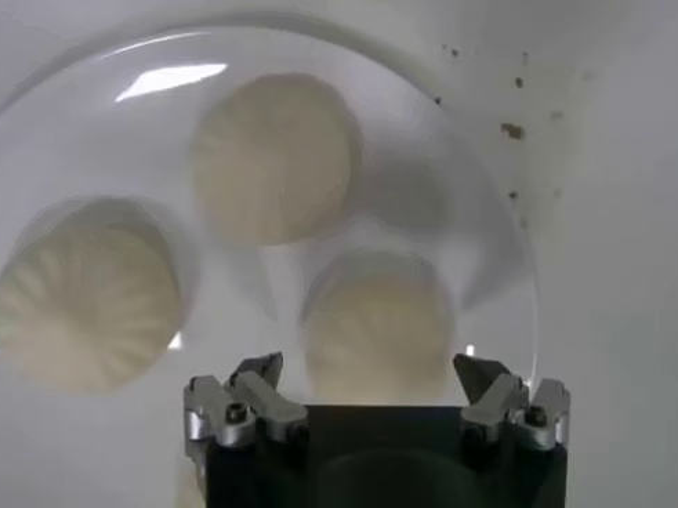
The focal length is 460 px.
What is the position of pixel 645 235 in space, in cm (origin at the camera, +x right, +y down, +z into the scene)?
(20.0, -1.2, 29.2)

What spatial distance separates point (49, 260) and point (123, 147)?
0.07 m

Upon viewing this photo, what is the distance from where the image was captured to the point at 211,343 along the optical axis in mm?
247

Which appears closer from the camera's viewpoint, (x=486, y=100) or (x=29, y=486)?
(x=29, y=486)

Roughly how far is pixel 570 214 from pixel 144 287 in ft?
0.83

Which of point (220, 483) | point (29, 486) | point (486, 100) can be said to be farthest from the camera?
point (486, 100)

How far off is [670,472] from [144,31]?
420mm

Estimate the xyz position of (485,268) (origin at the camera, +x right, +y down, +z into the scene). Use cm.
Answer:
(8.4, 0.8, 26.1)

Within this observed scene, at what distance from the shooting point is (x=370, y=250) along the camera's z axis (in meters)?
0.26

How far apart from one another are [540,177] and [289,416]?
21.8 centimetres

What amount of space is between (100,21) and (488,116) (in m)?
0.22

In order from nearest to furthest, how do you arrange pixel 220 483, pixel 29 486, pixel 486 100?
pixel 220 483, pixel 29 486, pixel 486 100

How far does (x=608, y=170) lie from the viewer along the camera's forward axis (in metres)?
0.29

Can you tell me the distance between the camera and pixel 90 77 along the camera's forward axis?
220 mm

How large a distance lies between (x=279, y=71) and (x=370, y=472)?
193mm

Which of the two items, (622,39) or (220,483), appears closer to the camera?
(220,483)

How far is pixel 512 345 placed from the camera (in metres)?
0.27

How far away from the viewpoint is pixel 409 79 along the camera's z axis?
0.27m

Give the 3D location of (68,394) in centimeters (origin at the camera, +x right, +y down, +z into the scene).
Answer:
(-13.9, 7.2, 23.6)

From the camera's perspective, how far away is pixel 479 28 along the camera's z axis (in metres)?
0.27

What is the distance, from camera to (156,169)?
237 mm

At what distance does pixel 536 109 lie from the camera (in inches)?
11.03

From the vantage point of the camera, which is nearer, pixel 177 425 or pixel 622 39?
pixel 177 425
